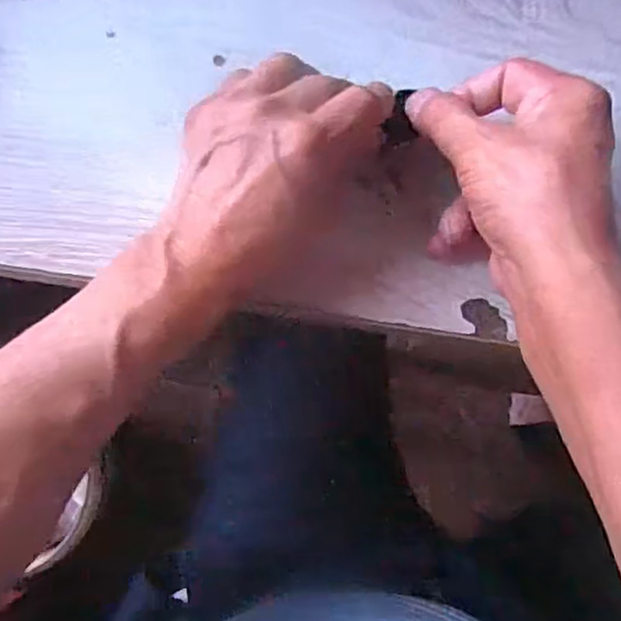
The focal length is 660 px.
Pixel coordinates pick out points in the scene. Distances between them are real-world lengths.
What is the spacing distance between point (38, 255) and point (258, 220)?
0.453 feet

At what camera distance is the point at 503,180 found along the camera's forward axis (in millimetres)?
298

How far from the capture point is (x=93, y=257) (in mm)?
362

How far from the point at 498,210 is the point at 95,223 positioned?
21.6 centimetres

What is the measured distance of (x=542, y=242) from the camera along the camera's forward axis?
290 millimetres

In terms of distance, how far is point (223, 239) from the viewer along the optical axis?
307 millimetres

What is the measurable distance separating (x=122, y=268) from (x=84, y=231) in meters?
0.068

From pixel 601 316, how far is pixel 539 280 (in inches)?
1.13

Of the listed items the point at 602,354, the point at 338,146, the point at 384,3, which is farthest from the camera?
the point at 384,3

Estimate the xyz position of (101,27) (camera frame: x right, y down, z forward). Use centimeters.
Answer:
(-12.4, -16.5, 38.7)

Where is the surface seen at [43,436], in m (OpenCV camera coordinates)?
(-0.120, 0.056, 0.280)

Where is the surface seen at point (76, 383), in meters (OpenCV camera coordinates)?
(-0.107, 0.033, 0.287)

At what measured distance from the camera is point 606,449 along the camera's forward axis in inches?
10.90

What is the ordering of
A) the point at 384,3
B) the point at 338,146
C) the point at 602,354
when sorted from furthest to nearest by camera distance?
the point at 384,3
the point at 338,146
the point at 602,354

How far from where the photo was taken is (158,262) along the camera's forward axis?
311 millimetres

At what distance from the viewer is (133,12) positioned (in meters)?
0.391

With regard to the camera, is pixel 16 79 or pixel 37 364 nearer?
pixel 37 364

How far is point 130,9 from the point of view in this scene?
391 mm

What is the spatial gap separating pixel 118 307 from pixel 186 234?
4.8cm

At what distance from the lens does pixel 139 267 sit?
313 millimetres

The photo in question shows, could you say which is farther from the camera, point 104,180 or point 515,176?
point 104,180

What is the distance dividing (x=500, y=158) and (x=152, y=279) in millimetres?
165

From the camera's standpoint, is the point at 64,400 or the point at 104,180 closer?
the point at 64,400
